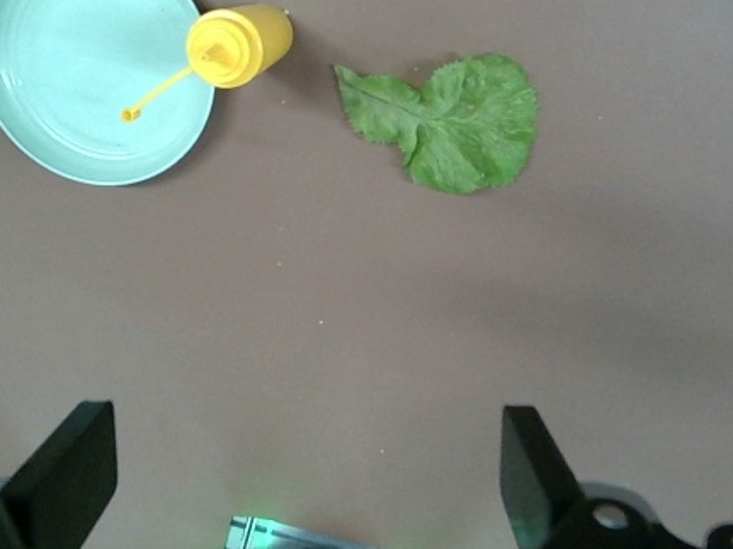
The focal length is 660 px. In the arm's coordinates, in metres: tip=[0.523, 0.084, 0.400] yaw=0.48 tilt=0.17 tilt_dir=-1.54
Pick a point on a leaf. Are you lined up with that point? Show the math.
Leaf: at (465, 128)
Going straight down, the gripper lands at: (374, 128)
Error right in the picture: about 0.073 m
Error up in the picture: about 0.000 m
Picture right, in the arm's axes = (cos(yaw), sin(yaw)) = (cos(0.48), sin(0.48)) = (0.887, 0.462)
Picture up, in the arm's axes = (-sin(yaw), cos(yaw)) = (-0.462, 0.887)
Move = error right * picture right + error up * picture up = 0.073 * (0.887, 0.462) + 0.000 * (-0.462, 0.887) = (0.065, 0.034) m
Target = tip + move = (0.523, 0.084) + (0.065, 0.034) = (0.588, 0.118) m
Length of the move = sqrt(0.065^2 + 0.034^2) = 0.073 m
Lined up (within 0.02 m)? 0.073 >= 0.02, so no
